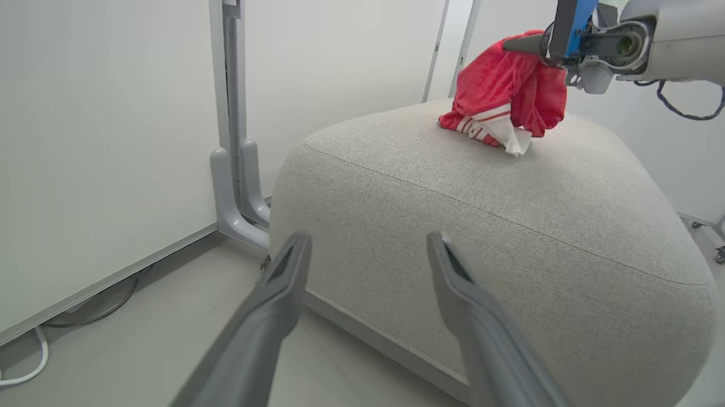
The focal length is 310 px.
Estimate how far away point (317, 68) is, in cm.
76.9
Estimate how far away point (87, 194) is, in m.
0.425
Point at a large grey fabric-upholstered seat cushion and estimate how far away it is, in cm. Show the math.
Position in the image: (482, 208)
Edges: (277, 180), (714, 321)
Apparent size = sqrt((714 - 277)**2 + (321 - 180)**2) = 459 px
True size ~ 52.1 cm
Depth = focal length * true size / apparent size = 310 * 52.1 / 459 = 35.2 cm
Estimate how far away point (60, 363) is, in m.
0.436
